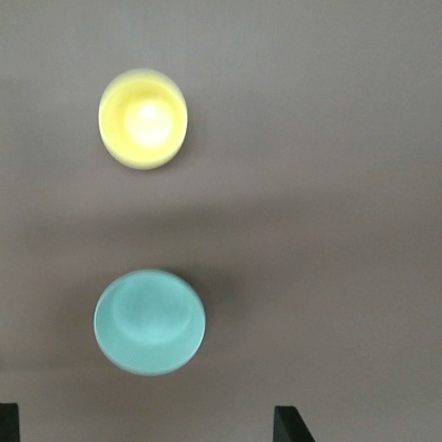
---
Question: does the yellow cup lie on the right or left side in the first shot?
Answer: Left.

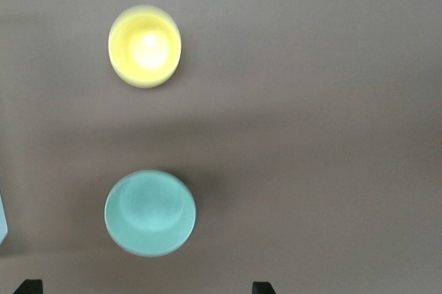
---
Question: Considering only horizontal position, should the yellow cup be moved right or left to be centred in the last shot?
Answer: Right.

